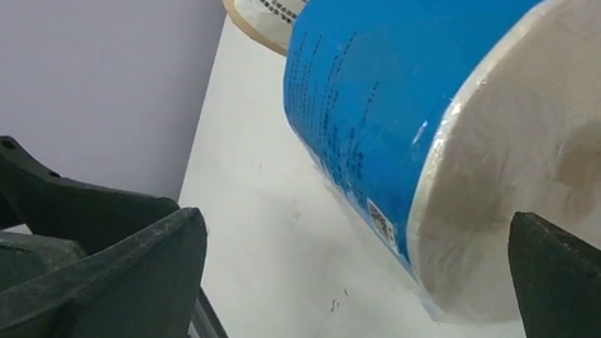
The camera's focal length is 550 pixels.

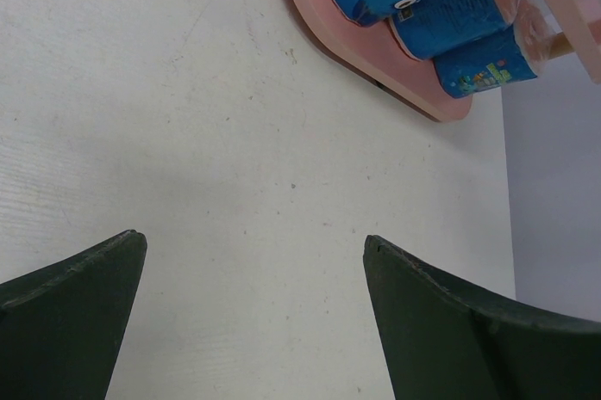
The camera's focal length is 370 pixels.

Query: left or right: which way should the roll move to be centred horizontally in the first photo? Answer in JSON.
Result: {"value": "left"}
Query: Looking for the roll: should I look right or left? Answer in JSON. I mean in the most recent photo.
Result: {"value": "right"}
